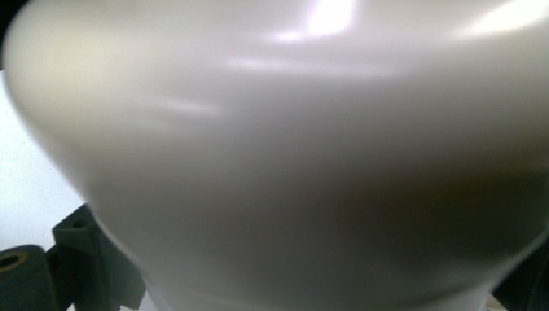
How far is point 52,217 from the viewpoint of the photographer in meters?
0.154

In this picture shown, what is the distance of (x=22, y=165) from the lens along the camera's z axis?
0.188 meters

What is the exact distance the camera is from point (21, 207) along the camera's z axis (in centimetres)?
16.1

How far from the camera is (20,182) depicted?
0.580 feet

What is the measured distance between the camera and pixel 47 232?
0.148m

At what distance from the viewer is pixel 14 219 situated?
0.155 meters

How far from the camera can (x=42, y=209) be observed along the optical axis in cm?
15.9

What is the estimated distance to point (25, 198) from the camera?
166mm

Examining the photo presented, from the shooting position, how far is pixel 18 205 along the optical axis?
0.163m
